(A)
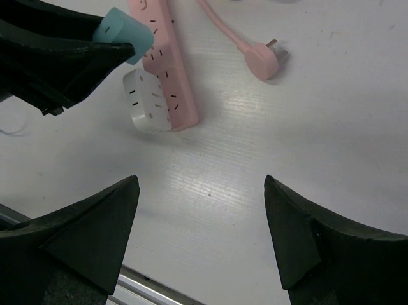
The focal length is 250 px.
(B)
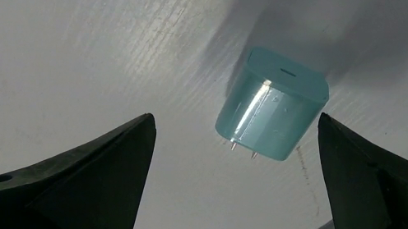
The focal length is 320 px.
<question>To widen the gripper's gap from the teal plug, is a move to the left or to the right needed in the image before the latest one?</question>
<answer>Right.</answer>
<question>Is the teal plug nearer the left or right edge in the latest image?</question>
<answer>Right.</answer>
